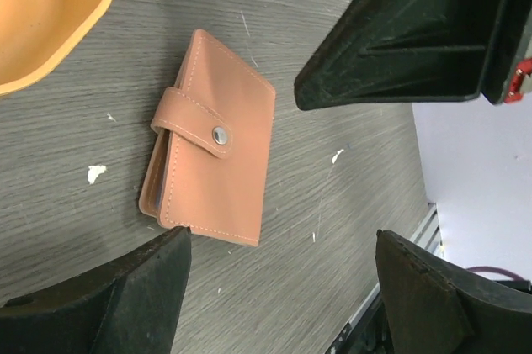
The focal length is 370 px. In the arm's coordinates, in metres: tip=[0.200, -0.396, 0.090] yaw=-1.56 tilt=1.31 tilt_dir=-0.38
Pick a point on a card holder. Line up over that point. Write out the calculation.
Card holder: pixel (205, 177)
Going straight down, the gripper lands at: (169, 247)
Offset right in the picture ≈ 0.002 m
Offset up in the picture ≈ 0.036 m
Picture right, in the arm's axes = (cos(yaw), sin(yaw)) = (cos(-1.56), sin(-1.56)) = (0.011, -1.000)
Picture up, in the arm's axes = (-sin(yaw), cos(yaw)) = (1.000, 0.011)
Move = offset right × picture right + offset up × picture up = 0.002 × (0.011, -1.000) + 0.036 × (1.000, 0.011) = (0.036, -0.002) m
Goal = tip + move = (0.200, -0.396) + (0.036, -0.002) = (0.236, -0.398) m
Length of the move = √(0.036² + (-0.002)²) = 0.036 m
Already lined up (within 0.02 m)? 0.036 ≥ 0.02, so no
